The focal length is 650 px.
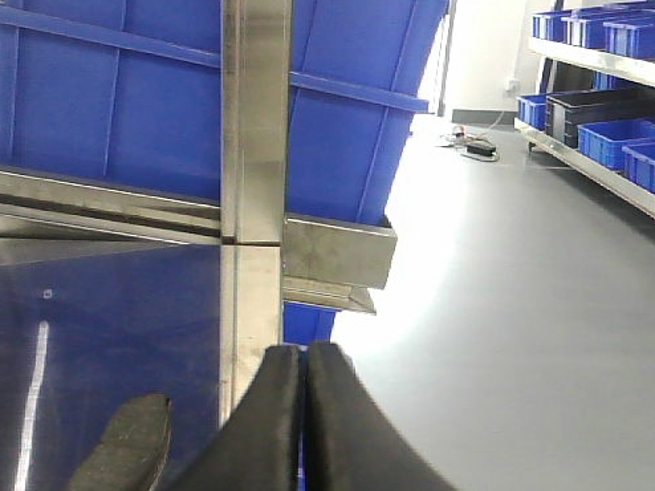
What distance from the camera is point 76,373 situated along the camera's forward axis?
0.43 meters

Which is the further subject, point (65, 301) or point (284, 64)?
point (284, 64)

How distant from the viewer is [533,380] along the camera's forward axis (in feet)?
7.31

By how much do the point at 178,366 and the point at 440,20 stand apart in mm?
479

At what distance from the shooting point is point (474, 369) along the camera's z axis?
89.12 inches

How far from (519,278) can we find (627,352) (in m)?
0.62

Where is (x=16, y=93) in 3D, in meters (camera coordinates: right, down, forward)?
(-0.330, -0.161, 0.682)

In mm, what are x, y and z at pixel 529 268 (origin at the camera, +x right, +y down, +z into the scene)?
(927, 106, 3056)

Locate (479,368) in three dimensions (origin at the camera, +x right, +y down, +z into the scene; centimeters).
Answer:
(51.7, 41.9, 227.4)

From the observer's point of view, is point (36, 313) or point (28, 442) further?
point (36, 313)

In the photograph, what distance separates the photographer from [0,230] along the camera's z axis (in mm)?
640

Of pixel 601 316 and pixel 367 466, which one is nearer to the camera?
pixel 367 466

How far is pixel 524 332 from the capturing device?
2521 mm

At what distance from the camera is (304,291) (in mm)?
788

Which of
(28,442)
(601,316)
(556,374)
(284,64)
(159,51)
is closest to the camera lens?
(28,442)

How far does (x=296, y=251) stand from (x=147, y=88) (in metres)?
0.24

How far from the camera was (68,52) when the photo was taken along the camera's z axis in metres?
0.67

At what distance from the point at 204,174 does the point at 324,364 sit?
64.6 cm

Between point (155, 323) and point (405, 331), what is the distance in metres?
2.03

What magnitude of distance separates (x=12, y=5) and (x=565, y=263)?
289.4 cm

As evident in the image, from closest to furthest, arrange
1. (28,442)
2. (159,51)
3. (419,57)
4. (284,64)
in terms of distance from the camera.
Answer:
(28,442) < (284,64) < (159,51) < (419,57)

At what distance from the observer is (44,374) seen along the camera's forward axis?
42.5cm

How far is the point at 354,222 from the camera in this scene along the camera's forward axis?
779mm
